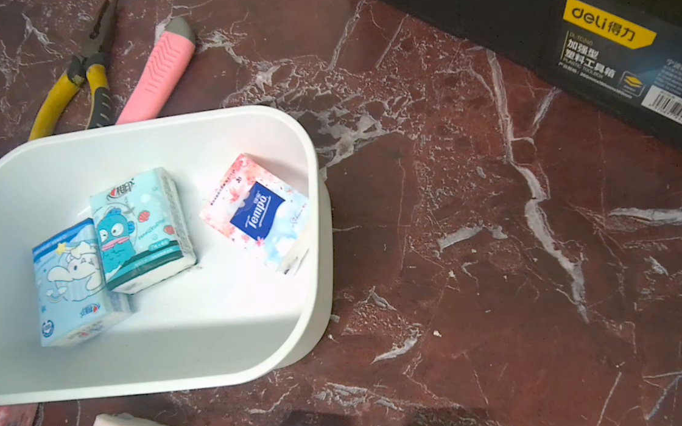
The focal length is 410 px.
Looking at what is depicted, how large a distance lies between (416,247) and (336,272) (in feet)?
0.20

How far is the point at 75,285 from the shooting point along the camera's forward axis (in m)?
0.33

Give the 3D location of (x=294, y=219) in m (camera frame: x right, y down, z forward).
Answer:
(-0.029, 0.006, 0.294)

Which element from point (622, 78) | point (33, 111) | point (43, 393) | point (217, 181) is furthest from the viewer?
point (33, 111)

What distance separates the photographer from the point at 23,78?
0.47 meters

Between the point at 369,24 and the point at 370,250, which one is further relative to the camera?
the point at 369,24

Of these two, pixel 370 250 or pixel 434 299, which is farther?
pixel 370 250

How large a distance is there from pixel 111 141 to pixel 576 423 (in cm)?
36.2

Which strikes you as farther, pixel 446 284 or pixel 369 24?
pixel 369 24

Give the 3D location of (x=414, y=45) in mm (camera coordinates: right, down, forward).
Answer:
(65, -130, 354)

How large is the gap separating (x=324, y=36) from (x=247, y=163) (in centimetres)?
14.0

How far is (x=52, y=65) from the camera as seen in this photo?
466mm

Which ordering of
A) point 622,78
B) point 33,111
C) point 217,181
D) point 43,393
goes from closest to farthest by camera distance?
point 622,78
point 43,393
point 217,181
point 33,111

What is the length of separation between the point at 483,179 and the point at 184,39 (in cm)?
28.7

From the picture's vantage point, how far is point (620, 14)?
0.708ft

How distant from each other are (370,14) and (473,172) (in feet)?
0.56

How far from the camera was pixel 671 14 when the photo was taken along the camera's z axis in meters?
0.18

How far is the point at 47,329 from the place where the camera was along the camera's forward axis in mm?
326

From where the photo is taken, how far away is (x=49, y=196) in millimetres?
365

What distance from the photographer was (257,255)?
29.6 centimetres

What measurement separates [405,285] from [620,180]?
17.0 cm

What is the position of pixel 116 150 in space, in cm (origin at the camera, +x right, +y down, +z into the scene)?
(-15.7, -4.0, 34.2)

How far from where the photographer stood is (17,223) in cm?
35.4
